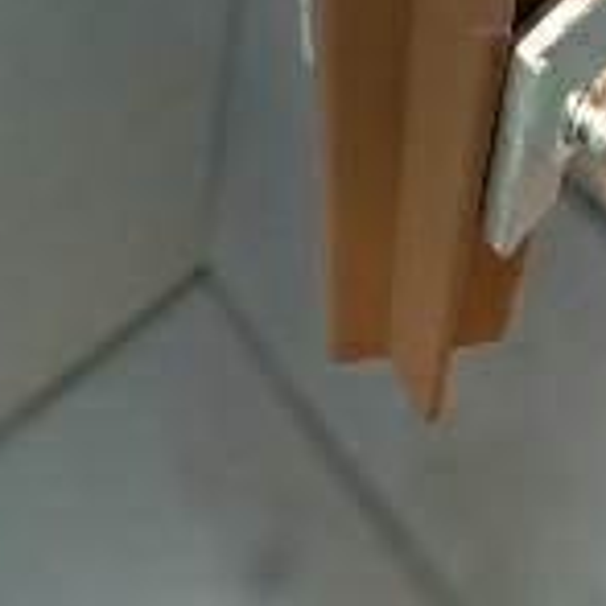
> Quick one: depth of the spot at (513, 191) in millimetres?
I'd say 125 millimetres.
> Estimate the true distance between the spot at (397, 397) and the spot at (364, 513). Answer in millimetres.
66 millimetres
> What's the camera-distance offset of the spot at (158, 68) beyond the spot at (138, 566) in millimetres?
The gap is 73 millimetres.
> distance camera the spot at (451, 480)
Answer in millimetres.
The camera is 416 millimetres from the spot at (451, 480).
> Along the viewing direction, how far away is the spot at (364, 513) in millimetres?
Approximately 454 millimetres.
